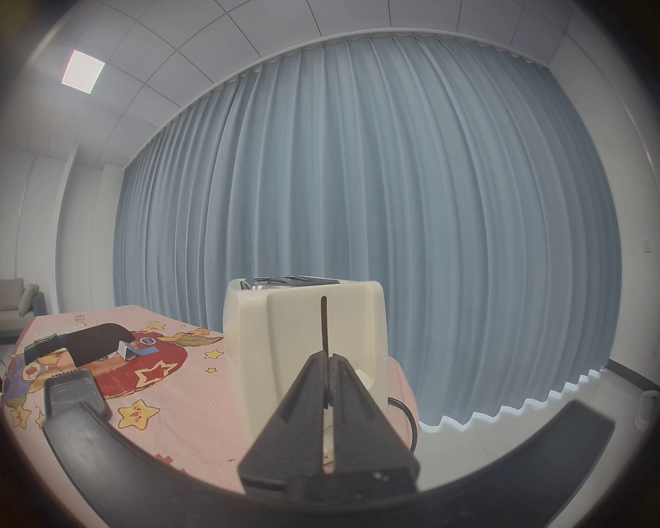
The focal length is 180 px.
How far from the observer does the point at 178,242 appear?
1.165m

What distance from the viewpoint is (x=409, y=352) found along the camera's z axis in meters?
0.746

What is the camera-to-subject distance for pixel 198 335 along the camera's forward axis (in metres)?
0.392

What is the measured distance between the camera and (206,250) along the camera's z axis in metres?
1.016

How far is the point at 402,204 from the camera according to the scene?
74.2cm

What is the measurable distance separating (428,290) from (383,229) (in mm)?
334

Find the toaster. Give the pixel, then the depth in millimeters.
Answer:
[276,344], 94 millimeters

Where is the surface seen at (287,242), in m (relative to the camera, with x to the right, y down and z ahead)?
(-0.207, -0.105, 0.856)

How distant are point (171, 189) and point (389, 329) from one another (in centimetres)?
207.0

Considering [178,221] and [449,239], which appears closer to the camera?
[449,239]

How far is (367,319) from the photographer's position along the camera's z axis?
122mm

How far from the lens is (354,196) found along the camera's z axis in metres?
0.796

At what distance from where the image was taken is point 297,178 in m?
0.871

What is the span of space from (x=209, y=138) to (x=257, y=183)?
88.8 cm

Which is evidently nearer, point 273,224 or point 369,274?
point 369,274

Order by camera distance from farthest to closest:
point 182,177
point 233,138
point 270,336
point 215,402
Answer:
point 182,177, point 233,138, point 215,402, point 270,336

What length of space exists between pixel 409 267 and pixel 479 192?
48.6 cm

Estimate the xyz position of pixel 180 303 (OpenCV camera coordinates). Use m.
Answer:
(-1.203, 0.322, 1.161)
